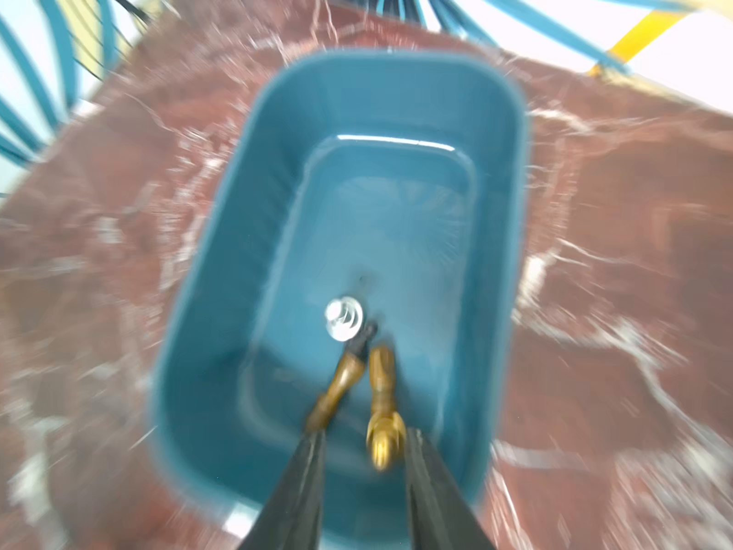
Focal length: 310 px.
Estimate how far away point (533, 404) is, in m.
0.18
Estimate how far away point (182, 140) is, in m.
0.29
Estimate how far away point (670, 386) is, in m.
0.17
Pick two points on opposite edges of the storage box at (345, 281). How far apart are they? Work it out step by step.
Actual size ≈ 16.5 cm
Opposite edges: (194, 260), (513, 305)
Size in pixels = sqrt((513 - 194)^2 + (305 - 260)^2) = 322 px
